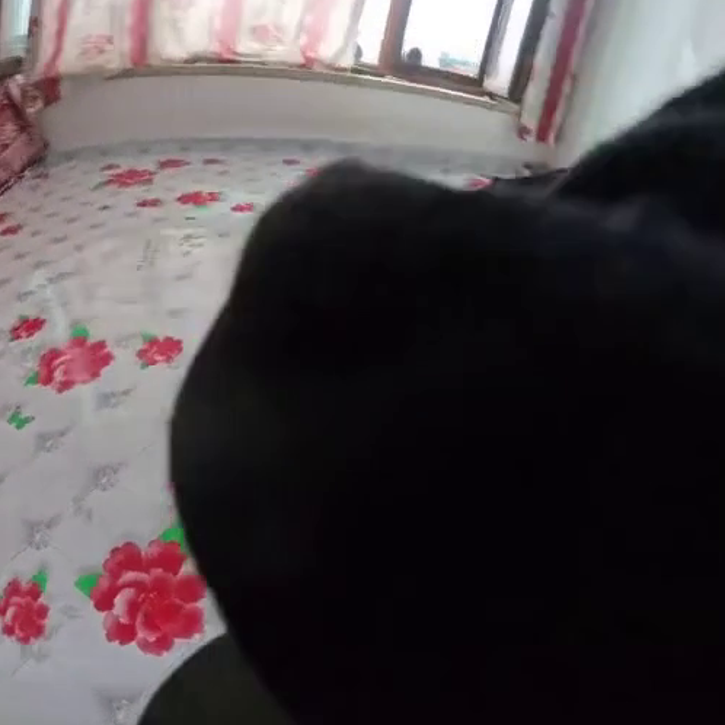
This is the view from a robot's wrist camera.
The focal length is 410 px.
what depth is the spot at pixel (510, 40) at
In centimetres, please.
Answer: 184 cm
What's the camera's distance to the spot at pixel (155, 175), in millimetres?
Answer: 1471 mm
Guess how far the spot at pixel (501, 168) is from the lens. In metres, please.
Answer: 2.12 m
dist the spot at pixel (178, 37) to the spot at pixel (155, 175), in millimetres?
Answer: 686 mm
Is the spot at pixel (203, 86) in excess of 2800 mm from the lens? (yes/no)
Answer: no
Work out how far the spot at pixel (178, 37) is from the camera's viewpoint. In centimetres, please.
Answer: 144 cm
